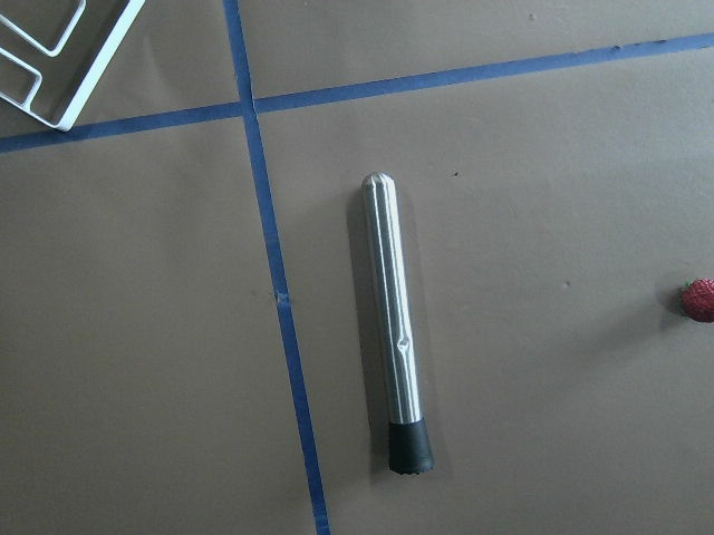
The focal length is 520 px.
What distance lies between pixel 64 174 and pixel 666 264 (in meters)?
0.431

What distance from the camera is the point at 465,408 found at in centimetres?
38.0

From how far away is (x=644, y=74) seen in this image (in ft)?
1.215

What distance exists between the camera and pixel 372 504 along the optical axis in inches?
14.96

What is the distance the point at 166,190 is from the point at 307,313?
5.05 inches

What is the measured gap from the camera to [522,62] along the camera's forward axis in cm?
36.4

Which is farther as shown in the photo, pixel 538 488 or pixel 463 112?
pixel 538 488

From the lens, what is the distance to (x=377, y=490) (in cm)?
38.0

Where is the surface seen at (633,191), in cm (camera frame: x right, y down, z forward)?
(20.0, -5.8, 37.6)

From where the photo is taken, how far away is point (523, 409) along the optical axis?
383 mm

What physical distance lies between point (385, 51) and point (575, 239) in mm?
189

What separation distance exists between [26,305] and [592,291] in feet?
1.310

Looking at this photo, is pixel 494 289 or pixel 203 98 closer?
pixel 203 98

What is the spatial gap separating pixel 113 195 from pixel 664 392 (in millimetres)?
423

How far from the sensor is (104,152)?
350 millimetres

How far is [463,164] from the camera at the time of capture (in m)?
0.367

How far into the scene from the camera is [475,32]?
36.1 centimetres

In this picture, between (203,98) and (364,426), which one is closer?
(203,98)

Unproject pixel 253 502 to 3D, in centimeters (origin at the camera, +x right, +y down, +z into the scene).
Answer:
(-7.5, 16.7, 37.4)

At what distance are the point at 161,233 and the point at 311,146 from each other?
0.120m

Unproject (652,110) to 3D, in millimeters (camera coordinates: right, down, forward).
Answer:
(212, -115, 372)
